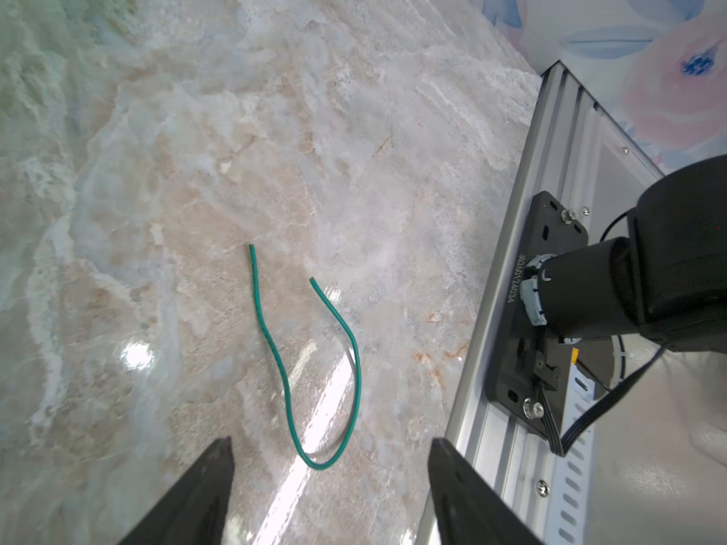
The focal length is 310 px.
(1) how much further is the point at (x=271, y=94) than the point at (x=17, y=247) from the cam
Solution: 7.9 centimeters
(2) How far does the camera sit from the point at (x=576, y=160)?
Solution: 35.8 centimeters
(3) Let me know how far beyond the point at (x=94, y=231) the point at (x=451, y=275) sits along the viewing direction.
Solution: 10.4 centimeters
(4) closer to camera: the point at (x=204, y=356) or the point at (x=428, y=297)?
Solution: the point at (x=204, y=356)
(5) Estimate how far the point at (x=271, y=94) lies from the point at (x=576, y=160) in the physical scene.
Solution: 33.0 centimeters
(6) What distance is there between the point at (x=428, y=297) and the point at (x=451, y=275)?
Solution: 2.9 centimeters
